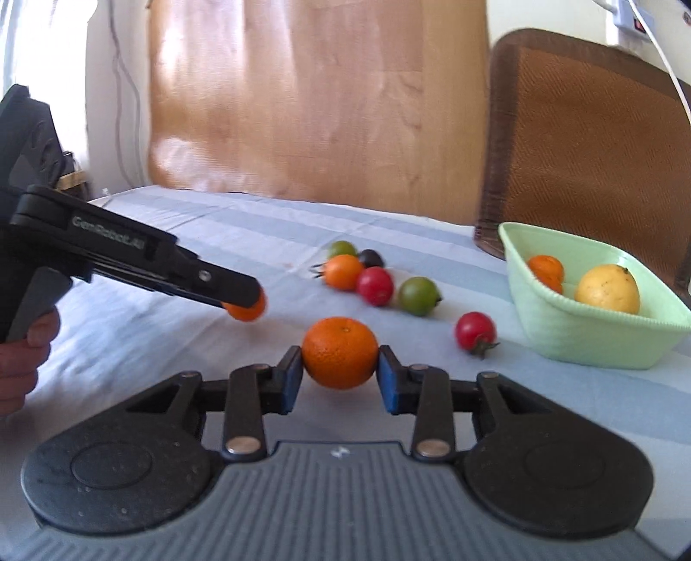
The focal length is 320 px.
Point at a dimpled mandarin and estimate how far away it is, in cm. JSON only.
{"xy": [340, 352], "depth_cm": 12.6}
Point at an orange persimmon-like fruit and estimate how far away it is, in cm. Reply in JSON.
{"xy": [344, 272], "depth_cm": 25.6}
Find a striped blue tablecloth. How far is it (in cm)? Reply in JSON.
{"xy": [182, 225], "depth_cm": 41.0}
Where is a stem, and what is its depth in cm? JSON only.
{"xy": [482, 347], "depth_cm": 18.5}
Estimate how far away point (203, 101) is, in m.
0.570
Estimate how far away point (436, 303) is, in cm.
22.6
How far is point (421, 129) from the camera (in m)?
0.416
